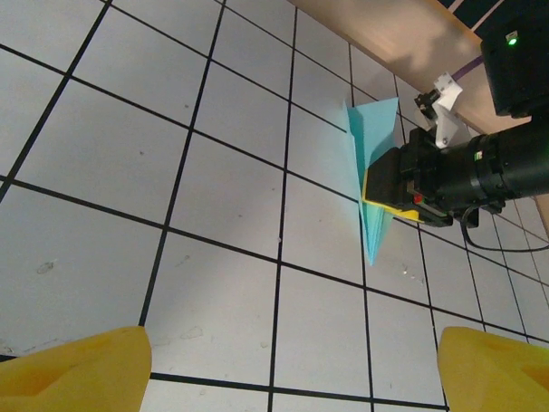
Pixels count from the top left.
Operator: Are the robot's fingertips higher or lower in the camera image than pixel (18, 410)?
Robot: higher
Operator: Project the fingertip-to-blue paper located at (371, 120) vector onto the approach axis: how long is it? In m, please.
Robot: approximately 0.372 metres
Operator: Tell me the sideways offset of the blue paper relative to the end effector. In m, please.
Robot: 0.098 metres to the right
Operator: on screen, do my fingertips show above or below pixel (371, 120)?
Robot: below
